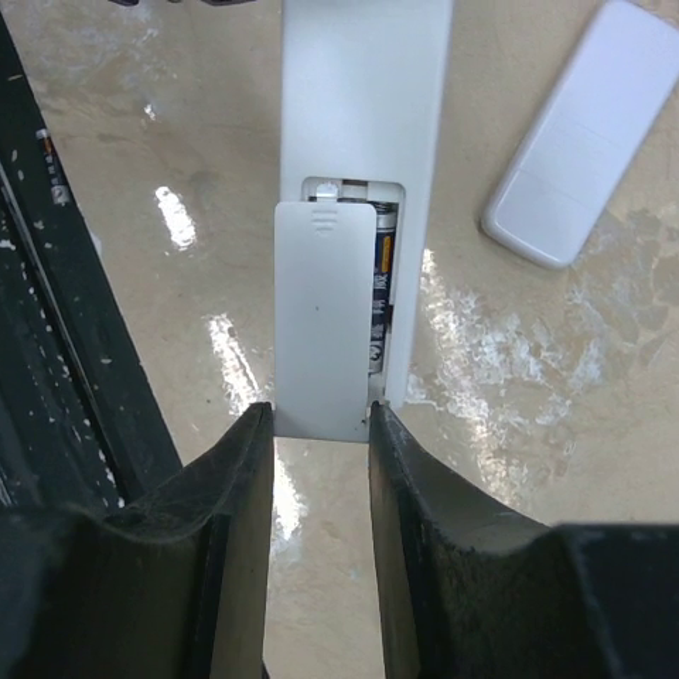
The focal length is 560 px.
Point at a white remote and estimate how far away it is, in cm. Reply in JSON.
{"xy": [579, 147], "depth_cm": 28.4}
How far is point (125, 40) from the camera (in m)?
0.300
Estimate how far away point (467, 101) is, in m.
0.299
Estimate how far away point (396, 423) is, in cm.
12.6
